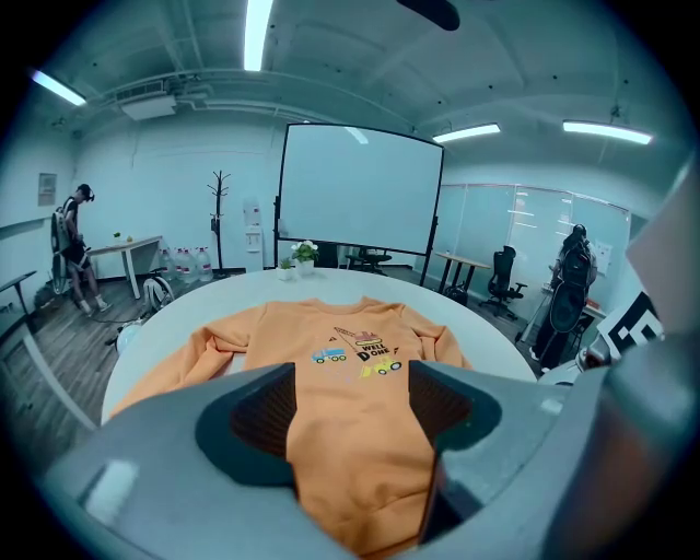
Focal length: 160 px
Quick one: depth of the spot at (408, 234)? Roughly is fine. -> 48 inches
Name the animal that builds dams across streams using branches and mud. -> The beaver builds dams across streams using branches and mud.
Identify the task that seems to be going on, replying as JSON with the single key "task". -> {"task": "handling or folding a sweatshirt laid on a table"}
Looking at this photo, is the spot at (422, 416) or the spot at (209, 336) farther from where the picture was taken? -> the spot at (209, 336)
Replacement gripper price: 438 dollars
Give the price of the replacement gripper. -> 438 dollars
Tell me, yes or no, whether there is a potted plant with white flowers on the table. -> Yes
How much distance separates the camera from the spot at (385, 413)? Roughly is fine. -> 7 inches
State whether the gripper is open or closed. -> Open
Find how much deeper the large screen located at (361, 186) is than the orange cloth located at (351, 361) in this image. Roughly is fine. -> 32 inches
